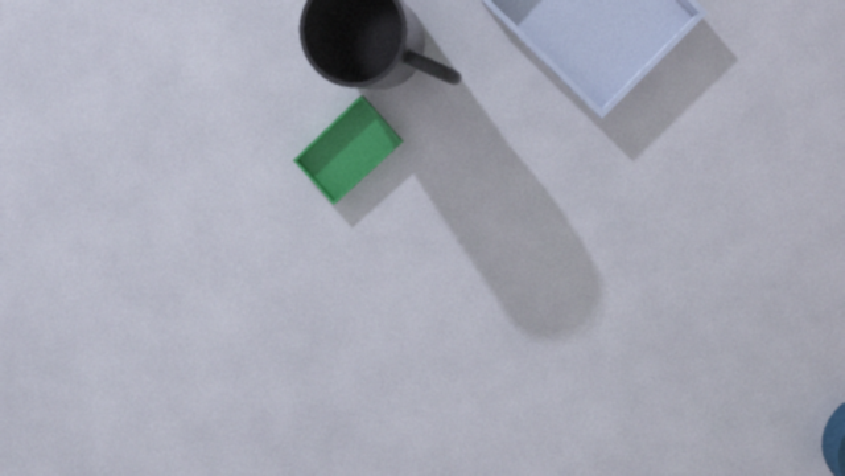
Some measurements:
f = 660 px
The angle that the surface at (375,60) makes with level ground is 0°.
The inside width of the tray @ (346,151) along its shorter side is 4.2 centimetres.
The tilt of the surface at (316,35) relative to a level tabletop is 90°.
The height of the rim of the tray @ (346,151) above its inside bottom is 0.8 centimetres.
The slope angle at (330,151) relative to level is 0°.
